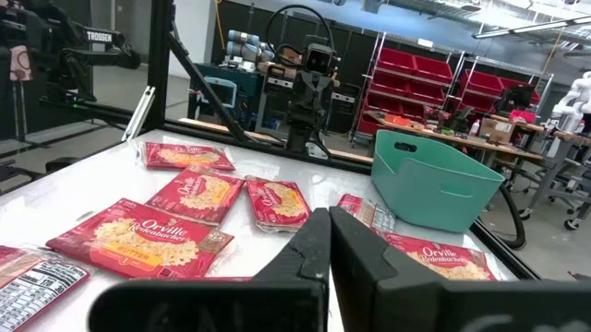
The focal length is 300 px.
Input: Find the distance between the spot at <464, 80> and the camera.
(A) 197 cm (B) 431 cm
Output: B
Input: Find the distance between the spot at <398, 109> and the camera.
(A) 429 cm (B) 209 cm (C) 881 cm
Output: A
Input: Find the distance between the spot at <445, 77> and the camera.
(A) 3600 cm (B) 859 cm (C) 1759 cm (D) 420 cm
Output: D
